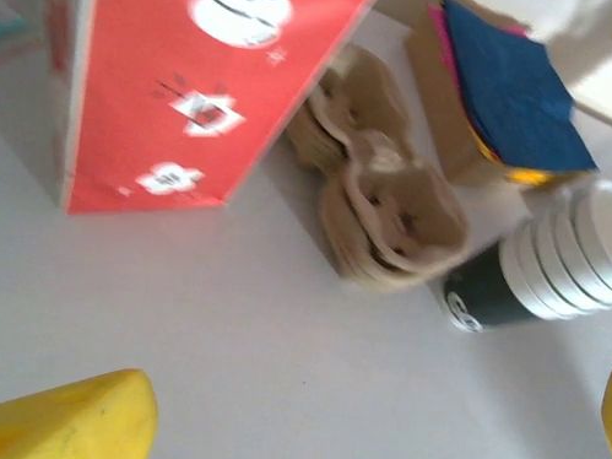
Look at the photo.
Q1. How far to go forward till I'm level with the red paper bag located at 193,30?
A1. 14.1 centimeters.

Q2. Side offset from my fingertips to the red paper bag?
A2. Left 7.5 centimeters.

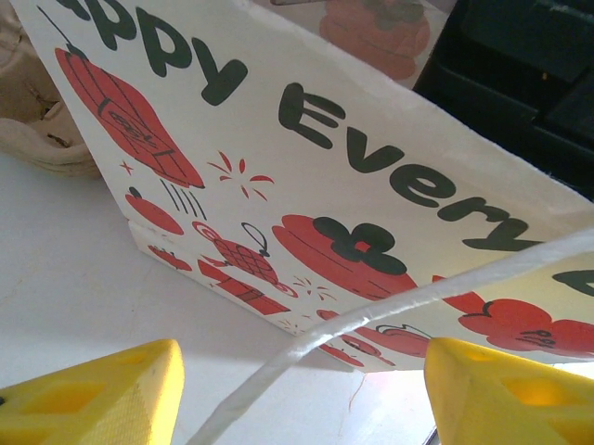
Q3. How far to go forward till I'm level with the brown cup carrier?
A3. 17.5 centimeters.

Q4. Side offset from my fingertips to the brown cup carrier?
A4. Left 18.7 centimeters.

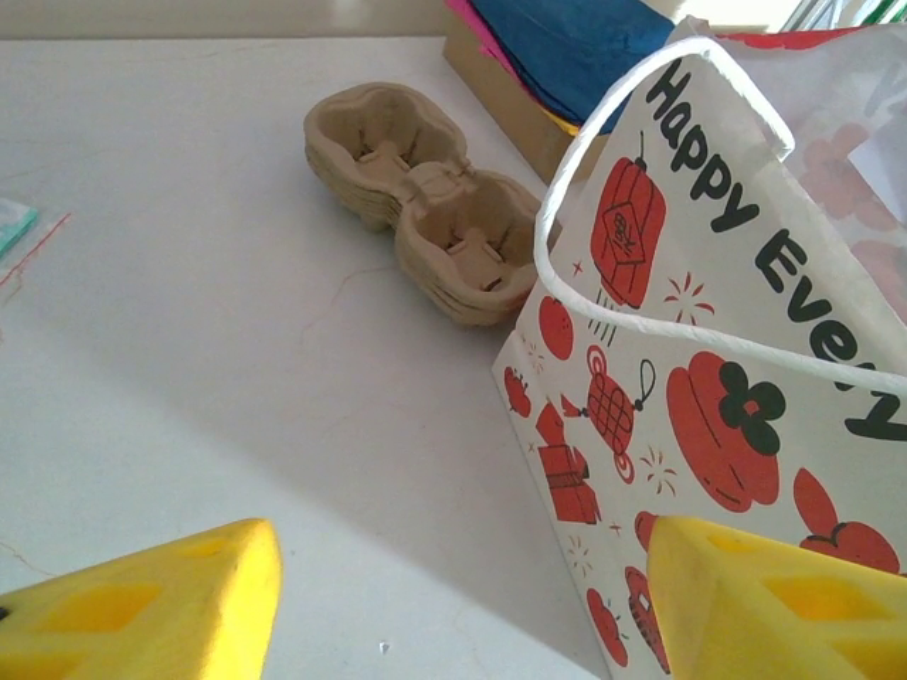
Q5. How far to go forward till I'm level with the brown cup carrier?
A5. 40.3 centimeters.

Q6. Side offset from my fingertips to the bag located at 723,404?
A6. Right 9.0 centimeters.

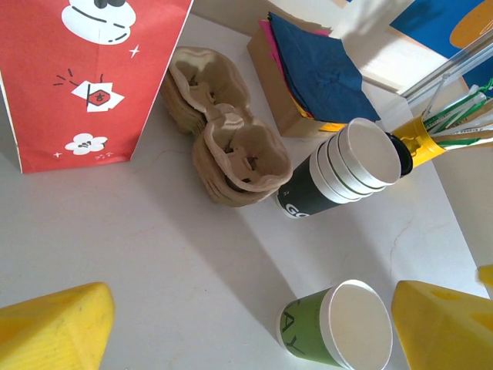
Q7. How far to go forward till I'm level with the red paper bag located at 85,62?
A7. 14.9 centimeters.

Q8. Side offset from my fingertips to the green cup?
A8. Right 9.2 centimeters.

